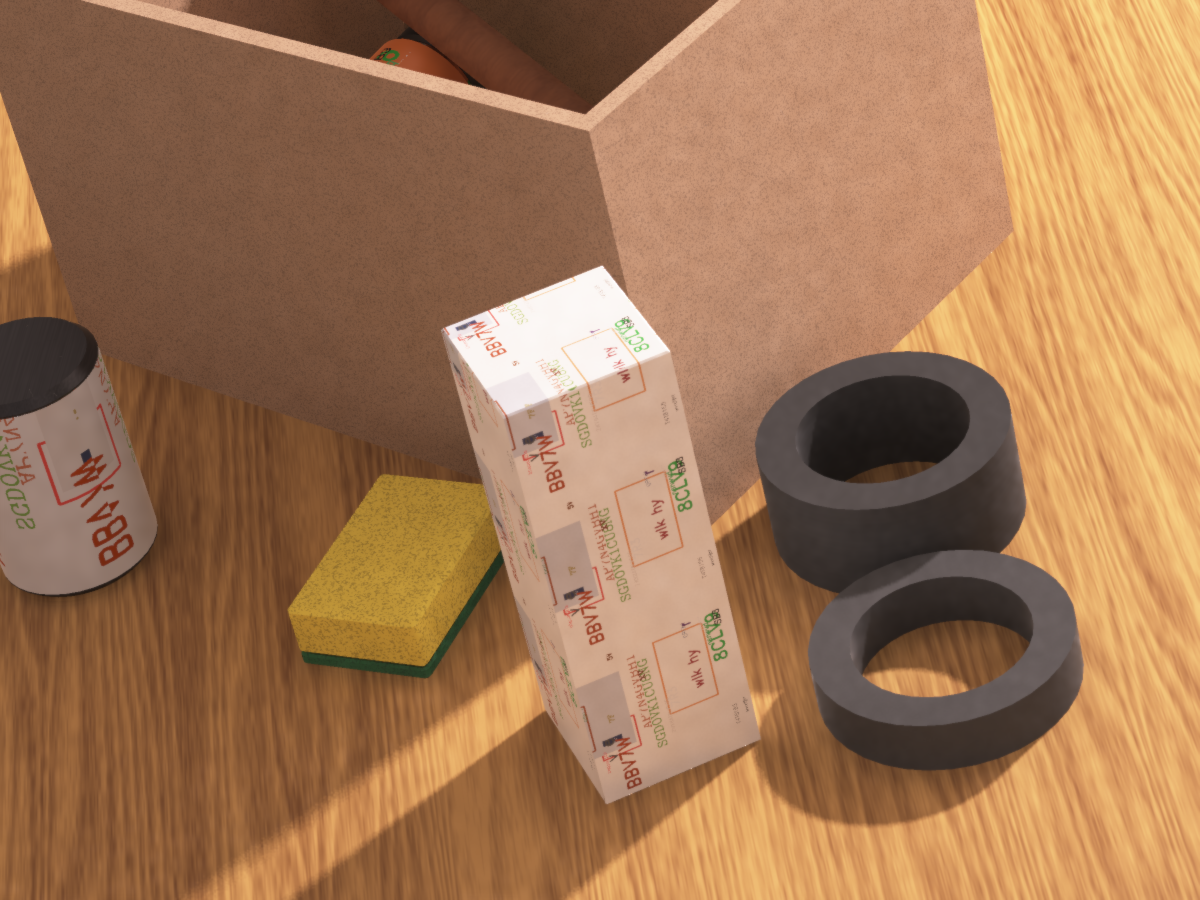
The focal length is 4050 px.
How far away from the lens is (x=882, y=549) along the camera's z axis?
1.710 meters

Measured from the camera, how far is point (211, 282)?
189.7cm

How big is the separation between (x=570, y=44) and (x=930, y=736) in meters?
0.544

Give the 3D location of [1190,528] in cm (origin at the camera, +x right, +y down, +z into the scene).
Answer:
(25.1, 3.3, 172.2)

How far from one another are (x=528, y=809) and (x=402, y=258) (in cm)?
27.0

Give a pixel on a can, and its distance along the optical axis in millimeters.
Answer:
[65,465], 1798 millimeters

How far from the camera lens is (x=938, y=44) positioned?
183.6cm

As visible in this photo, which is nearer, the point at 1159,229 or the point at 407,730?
the point at 407,730

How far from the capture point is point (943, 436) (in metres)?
1.780

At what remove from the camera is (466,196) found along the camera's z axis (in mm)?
1731

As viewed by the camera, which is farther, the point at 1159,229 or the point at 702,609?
the point at 1159,229

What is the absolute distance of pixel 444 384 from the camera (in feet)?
5.988

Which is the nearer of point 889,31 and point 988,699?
point 988,699

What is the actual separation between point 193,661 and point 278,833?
0.432 feet

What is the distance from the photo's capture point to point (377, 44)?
2.102 metres

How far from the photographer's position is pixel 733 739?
5.453ft

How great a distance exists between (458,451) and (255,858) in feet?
0.841

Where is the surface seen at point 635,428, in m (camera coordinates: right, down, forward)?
(0.014, -0.008, 1.563)
